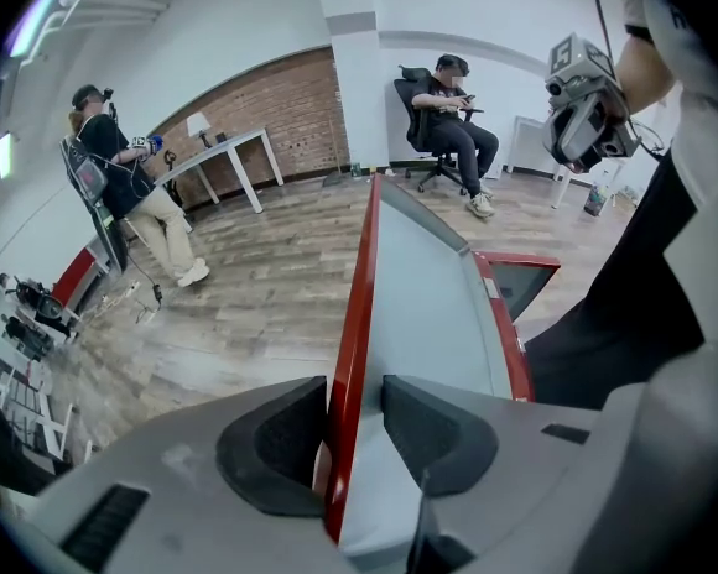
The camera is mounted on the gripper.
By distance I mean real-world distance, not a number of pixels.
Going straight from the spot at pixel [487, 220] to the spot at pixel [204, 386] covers 201.3 cm.
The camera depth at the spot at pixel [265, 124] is 158.5 cm.
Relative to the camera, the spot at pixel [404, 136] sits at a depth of 168.6 cm.
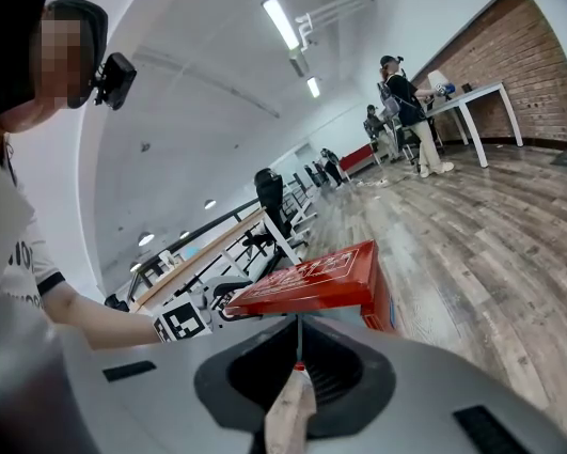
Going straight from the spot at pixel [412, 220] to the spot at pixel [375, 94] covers 461.1 cm.
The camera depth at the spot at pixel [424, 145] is 147.7 cm.
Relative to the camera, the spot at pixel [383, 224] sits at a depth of 138.8 cm.
